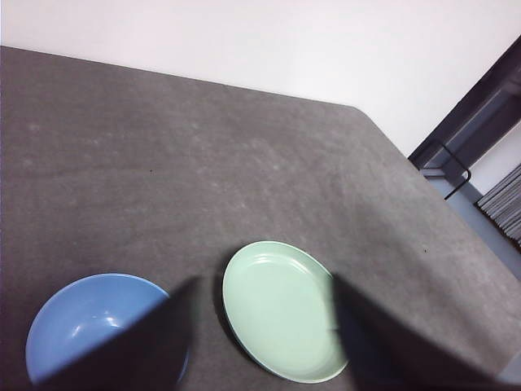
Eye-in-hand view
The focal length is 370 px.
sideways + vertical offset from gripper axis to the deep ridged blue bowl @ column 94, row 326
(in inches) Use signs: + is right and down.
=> [-6.9, +7.2]
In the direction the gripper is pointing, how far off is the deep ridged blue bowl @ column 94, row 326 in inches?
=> 7.8
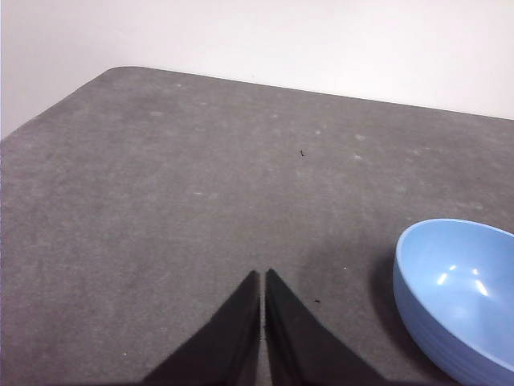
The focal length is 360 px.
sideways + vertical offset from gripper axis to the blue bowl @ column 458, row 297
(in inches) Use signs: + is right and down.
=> [+5.9, +4.1]
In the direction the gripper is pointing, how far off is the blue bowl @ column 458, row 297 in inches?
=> 5.3
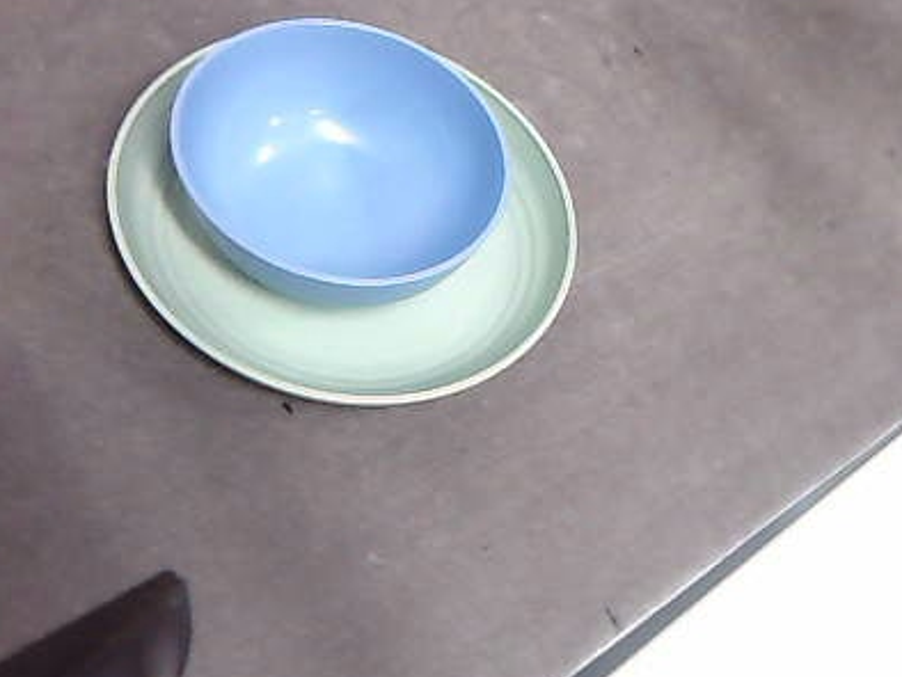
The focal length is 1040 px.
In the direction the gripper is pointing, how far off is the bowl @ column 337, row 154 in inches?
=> 14.8
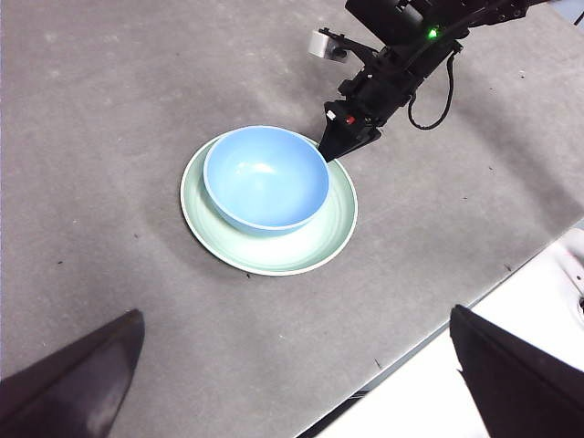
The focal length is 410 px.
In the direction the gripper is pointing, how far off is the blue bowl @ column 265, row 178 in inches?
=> 15.0
